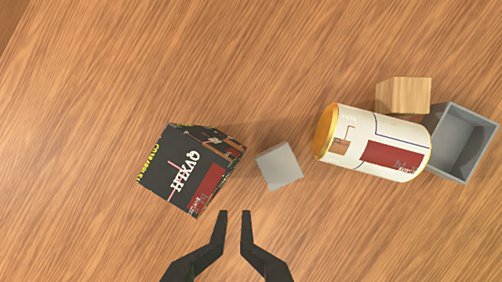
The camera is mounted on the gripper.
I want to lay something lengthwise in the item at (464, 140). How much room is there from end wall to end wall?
about 0.078 metres

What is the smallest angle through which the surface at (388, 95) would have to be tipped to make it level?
about 90 degrees

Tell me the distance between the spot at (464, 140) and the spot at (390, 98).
about 0.134 metres

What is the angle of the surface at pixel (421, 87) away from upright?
about 90 degrees

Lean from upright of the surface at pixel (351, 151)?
about 63 degrees

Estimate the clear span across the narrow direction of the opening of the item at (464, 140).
about 0.060 metres

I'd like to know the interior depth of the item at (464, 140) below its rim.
about 0.027 metres

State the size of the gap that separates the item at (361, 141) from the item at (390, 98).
about 0.005 metres

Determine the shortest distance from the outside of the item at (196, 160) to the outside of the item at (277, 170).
about 0.016 metres

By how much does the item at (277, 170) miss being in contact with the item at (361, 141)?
about 0.023 metres

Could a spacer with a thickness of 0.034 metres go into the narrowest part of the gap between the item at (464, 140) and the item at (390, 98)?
nope

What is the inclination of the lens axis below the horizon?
about 86 degrees

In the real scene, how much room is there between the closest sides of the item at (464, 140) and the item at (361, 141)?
about 0.017 metres

